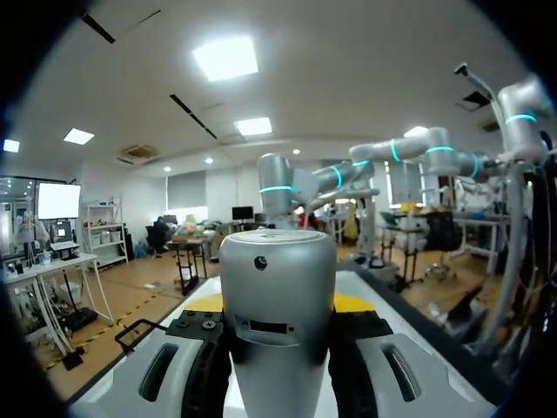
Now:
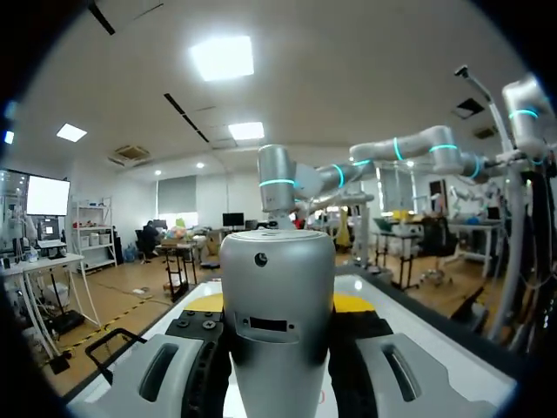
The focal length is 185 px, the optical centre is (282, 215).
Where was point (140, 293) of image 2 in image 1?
[151, 288]
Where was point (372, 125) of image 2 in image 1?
[378, 119]
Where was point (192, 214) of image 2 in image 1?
[202, 208]
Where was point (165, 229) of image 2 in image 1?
[176, 224]
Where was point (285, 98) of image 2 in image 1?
[290, 94]
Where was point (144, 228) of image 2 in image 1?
[155, 224]
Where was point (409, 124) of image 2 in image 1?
[415, 118]
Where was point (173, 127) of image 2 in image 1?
[180, 125]
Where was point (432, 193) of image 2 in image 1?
[440, 186]
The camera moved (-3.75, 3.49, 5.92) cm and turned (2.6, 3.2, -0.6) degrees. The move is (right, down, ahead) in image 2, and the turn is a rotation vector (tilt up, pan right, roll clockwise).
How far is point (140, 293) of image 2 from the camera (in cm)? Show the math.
In image 1: (151, 288)
Lens distortion: too large to triangulate
Depth ~ 190.8 cm
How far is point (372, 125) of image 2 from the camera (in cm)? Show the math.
In image 1: (378, 119)
Lens distortion: too large to triangulate
Depth ~ 291.8 cm
